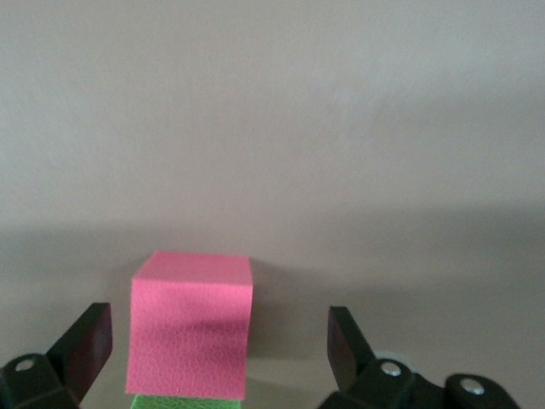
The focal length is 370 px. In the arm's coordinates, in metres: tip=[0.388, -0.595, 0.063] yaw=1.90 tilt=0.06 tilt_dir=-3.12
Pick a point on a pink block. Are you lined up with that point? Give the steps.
Pink block: at (190, 299)
Going straight down, the gripper lands at: (221, 313)
Offset right in the image ≈ -0.014 m
Offset up in the image ≈ 0.008 m
Image right, in the arm's axes = (cos(yaw), sin(yaw)) = (cos(1.90), sin(1.90)) = (-0.323, 0.946)
Image up, in the arm's axes = (-sin(yaw), cos(yaw)) = (-0.946, -0.323)
Move = offset right * image right + offset up * image up = -0.014 * (-0.323, 0.946) + 0.008 * (-0.946, -0.323) = (-0.003, -0.016) m
Target = tip + move = (0.388, -0.595) + (-0.003, -0.016) = (0.385, -0.611) m
Distance to move = sqrt((-0.003)^2 + (-0.016)^2) = 0.016 m
Lined up (within 0.02 m)? 0.016 < 0.02, so yes
